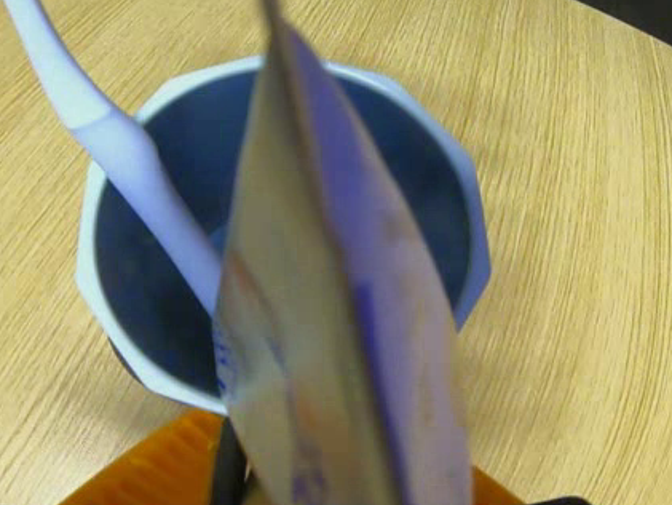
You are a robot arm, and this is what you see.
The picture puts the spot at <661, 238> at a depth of 25.8 centimeters.
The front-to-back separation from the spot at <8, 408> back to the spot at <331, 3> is 13.3 centimeters.
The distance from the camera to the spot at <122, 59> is 27.2 centimeters.
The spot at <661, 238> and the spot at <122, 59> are 34.8 centimeters apart.
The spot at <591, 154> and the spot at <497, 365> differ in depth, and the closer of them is the spot at <497, 365>.
